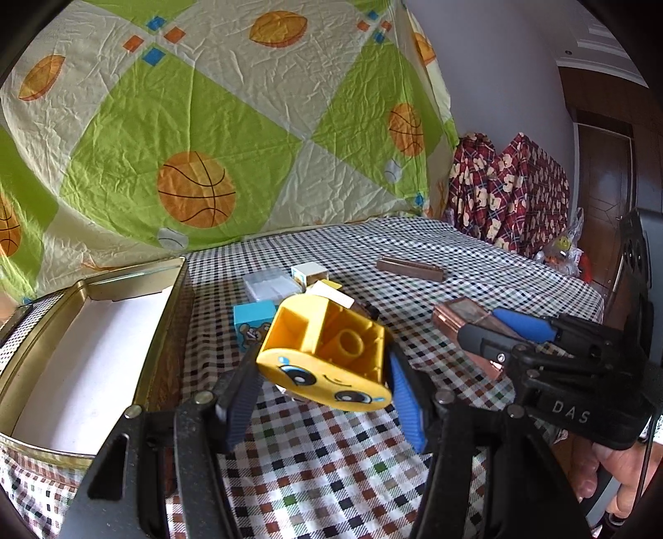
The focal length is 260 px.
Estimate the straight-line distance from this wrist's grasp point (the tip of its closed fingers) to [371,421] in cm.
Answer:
6.4

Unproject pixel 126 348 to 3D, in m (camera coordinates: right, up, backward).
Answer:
(-0.202, -0.067, -0.195)

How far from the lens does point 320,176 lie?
531 millimetres

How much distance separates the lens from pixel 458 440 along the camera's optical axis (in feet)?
0.180

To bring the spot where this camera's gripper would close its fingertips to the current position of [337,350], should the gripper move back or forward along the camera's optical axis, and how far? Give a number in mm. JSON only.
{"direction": "back", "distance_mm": 33}

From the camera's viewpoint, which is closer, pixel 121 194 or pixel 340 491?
pixel 340 491

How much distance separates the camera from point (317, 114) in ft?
1.534

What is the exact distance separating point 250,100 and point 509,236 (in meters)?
0.890

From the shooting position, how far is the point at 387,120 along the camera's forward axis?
551 millimetres

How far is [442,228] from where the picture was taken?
59.6 cm

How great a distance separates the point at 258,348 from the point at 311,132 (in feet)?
1.695

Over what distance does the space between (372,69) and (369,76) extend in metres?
0.030

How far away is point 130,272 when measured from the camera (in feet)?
0.926

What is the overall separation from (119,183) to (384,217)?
0.633 meters

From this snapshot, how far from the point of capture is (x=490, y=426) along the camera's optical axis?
61mm

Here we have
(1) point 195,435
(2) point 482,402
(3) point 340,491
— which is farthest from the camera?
(2) point 482,402

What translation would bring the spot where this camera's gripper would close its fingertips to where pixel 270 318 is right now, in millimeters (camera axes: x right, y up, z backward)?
(-45, 5, -79)

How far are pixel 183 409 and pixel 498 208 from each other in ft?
3.165

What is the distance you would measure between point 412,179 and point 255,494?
73.6 cm

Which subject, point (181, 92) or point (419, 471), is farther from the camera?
point (181, 92)

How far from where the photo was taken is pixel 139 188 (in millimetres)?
356

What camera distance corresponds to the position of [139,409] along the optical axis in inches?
2.45

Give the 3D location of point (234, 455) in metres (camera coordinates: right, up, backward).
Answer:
(-0.053, -0.102, -0.118)

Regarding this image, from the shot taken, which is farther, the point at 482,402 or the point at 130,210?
the point at 130,210

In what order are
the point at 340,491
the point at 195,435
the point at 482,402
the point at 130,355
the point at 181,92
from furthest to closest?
the point at 181,92, the point at 130,355, the point at 482,402, the point at 340,491, the point at 195,435

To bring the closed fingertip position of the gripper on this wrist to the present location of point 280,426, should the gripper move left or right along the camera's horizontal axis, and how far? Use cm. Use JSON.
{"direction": "left", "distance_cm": 2.8}

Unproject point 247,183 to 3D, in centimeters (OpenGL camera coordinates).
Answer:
(-15.3, 19.9, -46.3)
